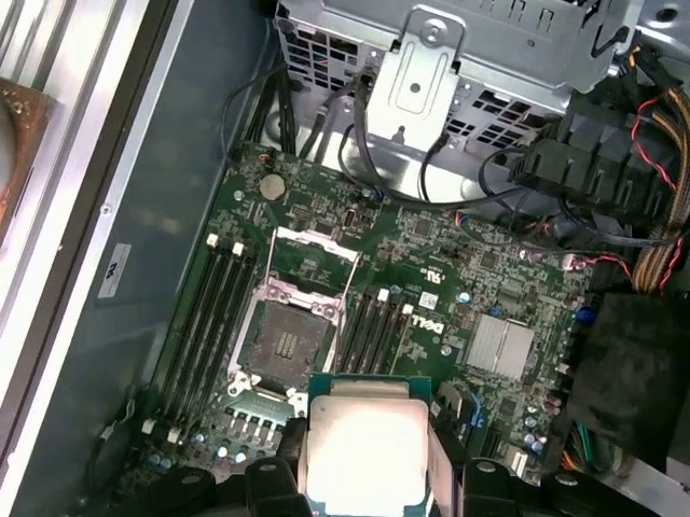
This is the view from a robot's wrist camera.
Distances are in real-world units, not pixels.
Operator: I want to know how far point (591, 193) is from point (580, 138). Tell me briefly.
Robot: distance from point (591, 193) to point (580, 138) is roughly 3.5 centimeters
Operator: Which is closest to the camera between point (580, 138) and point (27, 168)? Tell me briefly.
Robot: Depth-wise, of point (580, 138) and point (27, 168), the nearer is point (580, 138).
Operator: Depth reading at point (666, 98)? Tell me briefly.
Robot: Point (666, 98) appears at a camera distance of 25.3 centimeters.
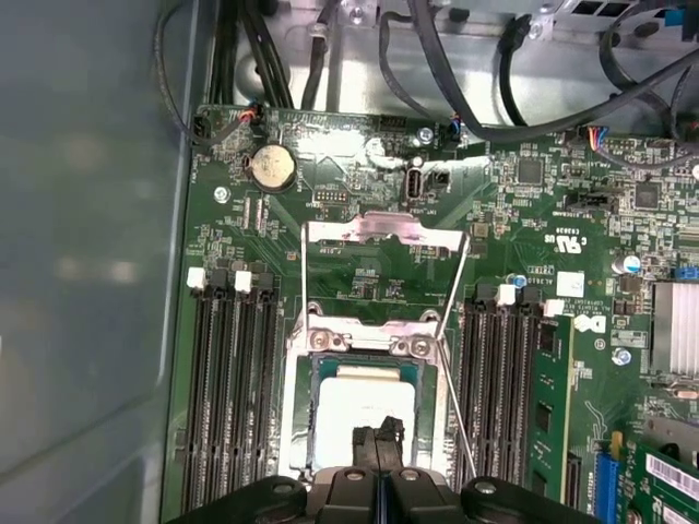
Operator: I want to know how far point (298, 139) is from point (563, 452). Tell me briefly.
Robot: distance from point (298, 139) to point (563, 452) is roughly 17.9 centimeters
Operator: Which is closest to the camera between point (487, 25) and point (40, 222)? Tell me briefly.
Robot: Depth-wise, of point (487, 25) and point (40, 222), the nearer is point (40, 222).
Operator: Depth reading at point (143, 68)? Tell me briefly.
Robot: Point (143, 68) appears at a camera distance of 16.0 centimeters.
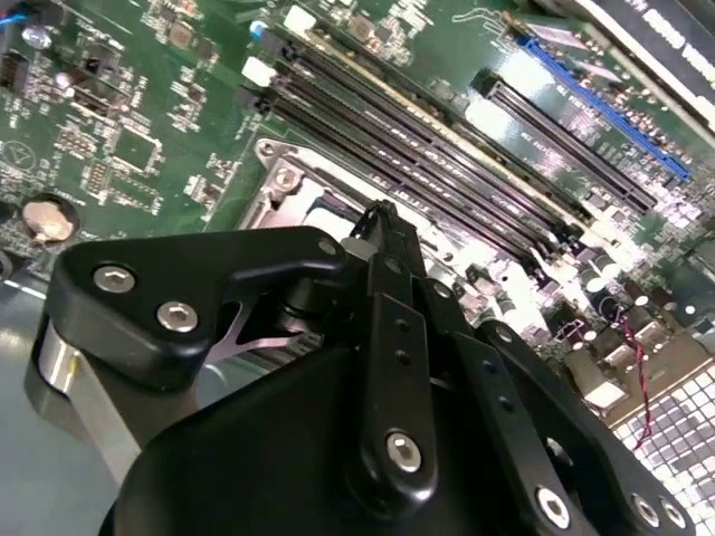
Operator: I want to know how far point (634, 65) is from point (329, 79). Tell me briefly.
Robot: distance from point (634, 65) to point (329, 79) is roughly 9.9 centimeters
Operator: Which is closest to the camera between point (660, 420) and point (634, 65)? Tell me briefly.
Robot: Depth-wise, of point (660, 420) and point (634, 65), the nearer is point (634, 65).
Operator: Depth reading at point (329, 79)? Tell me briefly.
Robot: Point (329, 79) appears at a camera distance of 16.2 centimeters.
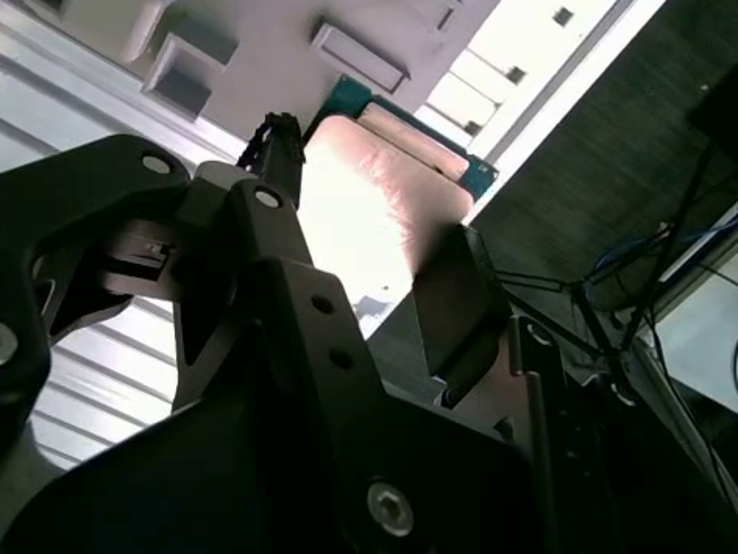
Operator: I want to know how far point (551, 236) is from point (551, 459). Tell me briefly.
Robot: distance from point (551, 236) to point (551, 459) is roughly 139.2 centimeters
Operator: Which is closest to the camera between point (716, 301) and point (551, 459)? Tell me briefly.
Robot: Depth-wise, of point (716, 301) and point (551, 459), the nearer is point (551, 459).
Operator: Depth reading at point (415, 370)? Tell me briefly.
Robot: Point (415, 370) appears at a camera distance of 164.8 centimeters.
